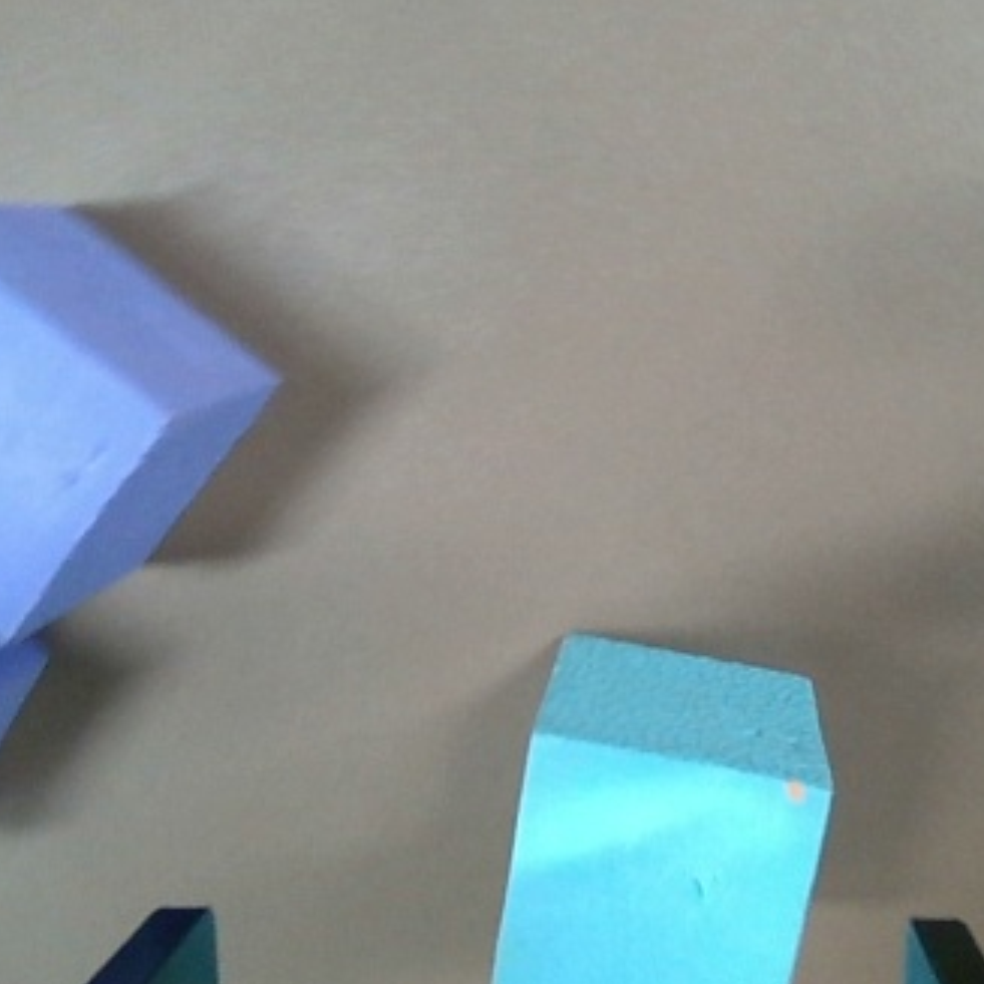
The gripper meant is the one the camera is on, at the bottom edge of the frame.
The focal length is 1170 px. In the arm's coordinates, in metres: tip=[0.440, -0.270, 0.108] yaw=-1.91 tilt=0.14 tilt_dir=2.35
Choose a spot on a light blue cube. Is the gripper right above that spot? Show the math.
Light blue cube: at (660, 850)
Spot straight below the gripper: (600, 796)
Offset right in the picture: about 0.011 m
Offset up in the picture: about -0.011 m
Picture right, in the arm's axes = (cos(yaw), sin(yaw)) = (cos(-1.91), sin(-1.91)) = (-0.333, -0.943)
Picture up, in the arm's axes = (-sin(yaw), cos(yaw)) = (0.943, -0.333)
Move = offset right * picture right + offset up * picture up = 0.011 * (-0.333, -0.943) + (-0.011) * (0.943, -0.333) = (-0.014, -0.007) m
New position = tip + move = (0.440, -0.270) + (-0.014, -0.007) = (0.426, -0.277) m
Length of the move = sqrt((-0.014)^2 + (-0.007)^2) = 0.016 m
Lined up (within 0.02 m)? 0.016 < 0.02, so yes
